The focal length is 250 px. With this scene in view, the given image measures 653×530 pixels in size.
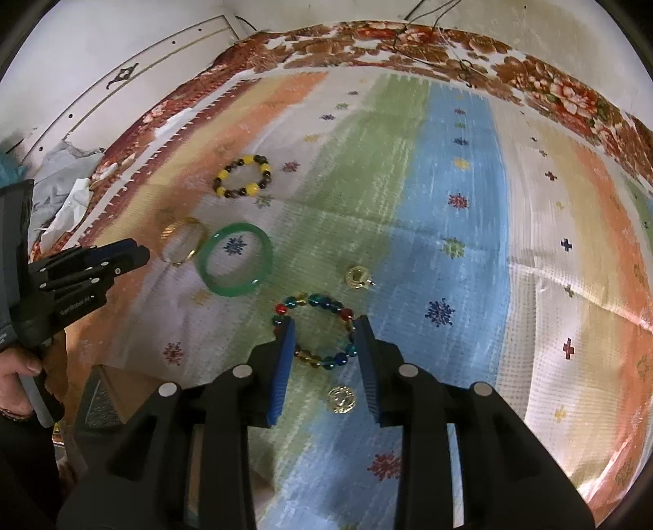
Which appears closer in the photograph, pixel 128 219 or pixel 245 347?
pixel 245 347

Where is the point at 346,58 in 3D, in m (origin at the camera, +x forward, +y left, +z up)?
(0.497, -0.053, 0.542)

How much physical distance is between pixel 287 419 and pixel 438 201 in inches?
9.13

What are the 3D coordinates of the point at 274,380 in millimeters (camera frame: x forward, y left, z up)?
(77, 17, -40)

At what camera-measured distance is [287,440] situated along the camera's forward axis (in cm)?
14.0

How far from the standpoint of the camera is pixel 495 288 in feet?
0.566

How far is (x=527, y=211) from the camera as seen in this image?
20.4 cm

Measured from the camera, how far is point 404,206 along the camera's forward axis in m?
0.227

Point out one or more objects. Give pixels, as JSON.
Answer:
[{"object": "multicolored bead bracelet", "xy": [318, 330]}]

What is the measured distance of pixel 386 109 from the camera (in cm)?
33.0

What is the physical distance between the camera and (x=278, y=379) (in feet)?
0.262

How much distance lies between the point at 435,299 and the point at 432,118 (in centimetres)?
29.1

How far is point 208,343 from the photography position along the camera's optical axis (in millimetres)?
185

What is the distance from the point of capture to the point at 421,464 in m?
0.041

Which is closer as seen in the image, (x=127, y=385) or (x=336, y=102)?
(x=127, y=385)

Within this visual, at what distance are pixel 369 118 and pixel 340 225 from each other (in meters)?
0.207

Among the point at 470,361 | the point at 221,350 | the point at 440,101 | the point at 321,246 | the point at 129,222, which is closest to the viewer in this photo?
the point at 470,361

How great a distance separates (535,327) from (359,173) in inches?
9.08
